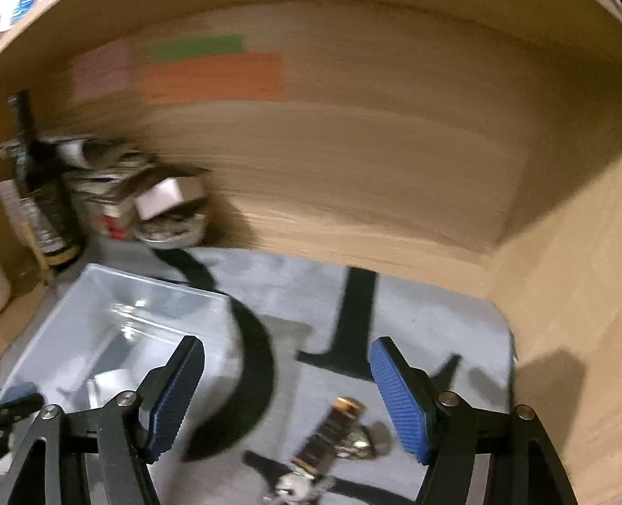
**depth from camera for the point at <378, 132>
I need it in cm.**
~31.4 cm

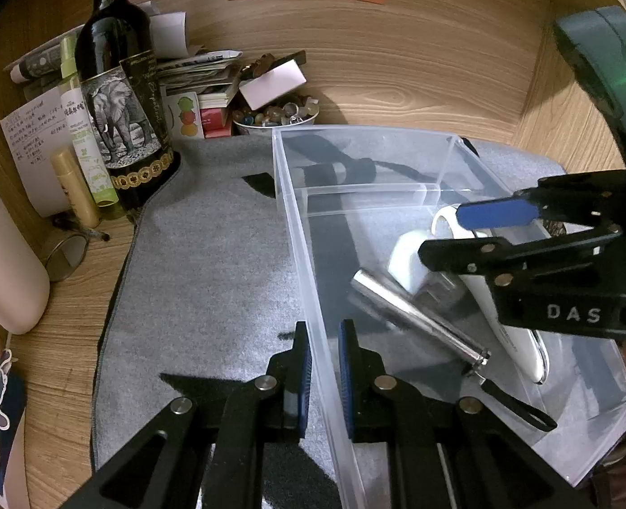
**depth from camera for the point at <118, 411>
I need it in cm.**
~12.2 cm

